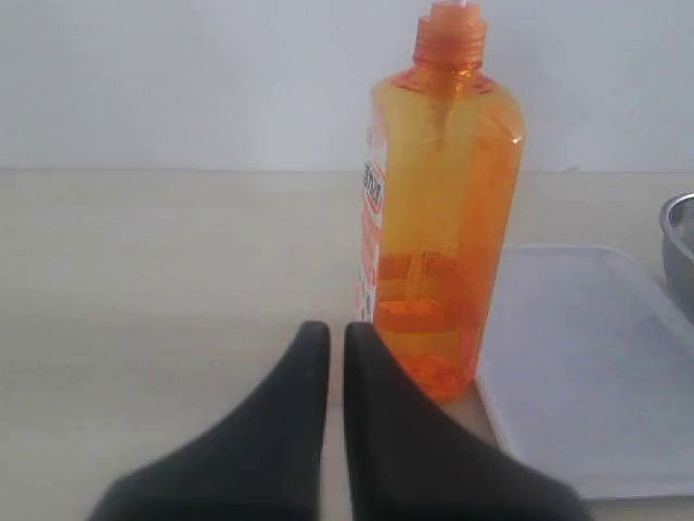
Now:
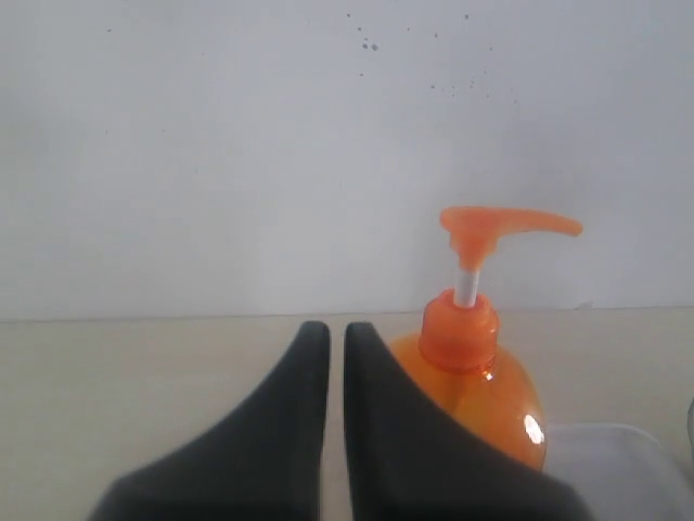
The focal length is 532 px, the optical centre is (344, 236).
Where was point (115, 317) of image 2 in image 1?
[118, 168]
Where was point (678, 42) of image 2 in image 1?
out of view
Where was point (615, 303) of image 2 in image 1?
[601, 167]
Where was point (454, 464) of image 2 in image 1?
on the gripper
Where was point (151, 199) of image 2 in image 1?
[151, 40]
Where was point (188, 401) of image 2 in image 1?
[191, 228]
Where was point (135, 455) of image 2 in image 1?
[143, 262]
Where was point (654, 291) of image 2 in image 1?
[639, 155]
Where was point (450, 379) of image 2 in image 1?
[438, 74]
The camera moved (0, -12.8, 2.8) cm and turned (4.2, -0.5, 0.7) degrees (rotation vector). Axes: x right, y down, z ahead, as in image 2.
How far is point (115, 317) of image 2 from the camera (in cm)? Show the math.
In image 1: (118, 168)
Lens distortion: small
Without the rotation = (118, 168) rotated by (-4.2, 0.5, -0.7) degrees = (124, 210)
Disparity in y = 210 − 317 = -107 px
Pixels from centre = 210 − 236 = -26 px
Depth = (focal length × move down − pixels from centre × move ahead) / disparity = (532 × (-12.8) − (-26) × 2.8) / (-107) = (-6809.6 − (-72.8)) / (-107) = -6736.8 / (-107) = 63.0 cm
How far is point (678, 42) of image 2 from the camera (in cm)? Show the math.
In image 1: out of view, so can't triangulate
Depth by eye ≈ 54.7 cm
